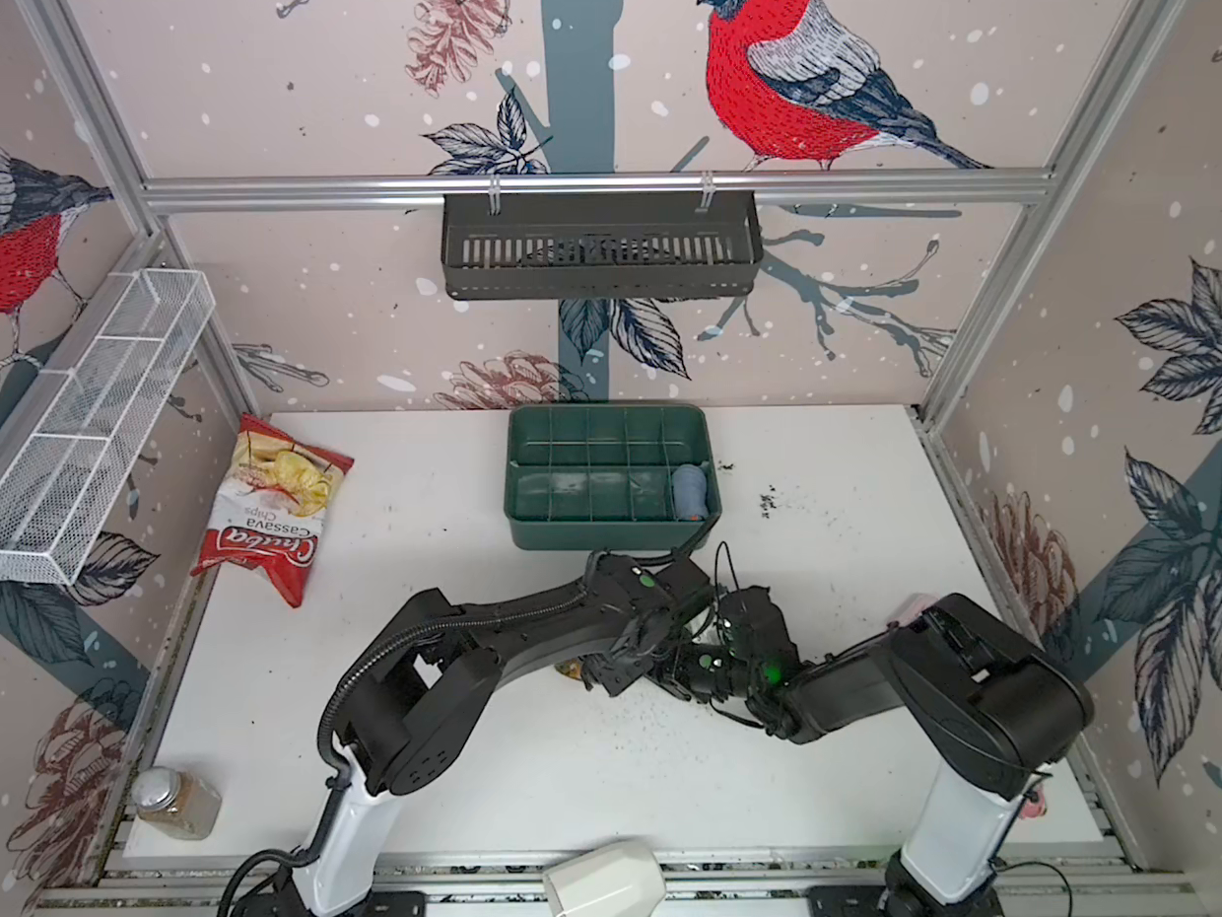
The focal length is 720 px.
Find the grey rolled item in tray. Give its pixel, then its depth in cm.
(689, 485), 104.0 cm
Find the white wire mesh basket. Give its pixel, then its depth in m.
(35, 520), 0.706 m
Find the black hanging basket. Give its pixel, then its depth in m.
(494, 250), 0.947 m
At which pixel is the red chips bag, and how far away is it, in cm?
(278, 487), 105.2 cm
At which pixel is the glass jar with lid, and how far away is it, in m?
(184, 807), 0.762 m
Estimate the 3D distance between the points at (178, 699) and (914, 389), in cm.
121.9
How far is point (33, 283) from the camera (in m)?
0.786
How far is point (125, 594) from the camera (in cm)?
93.6
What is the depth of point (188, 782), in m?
0.770
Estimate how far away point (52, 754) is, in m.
0.798
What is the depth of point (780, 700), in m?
0.728
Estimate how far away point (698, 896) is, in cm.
77.3
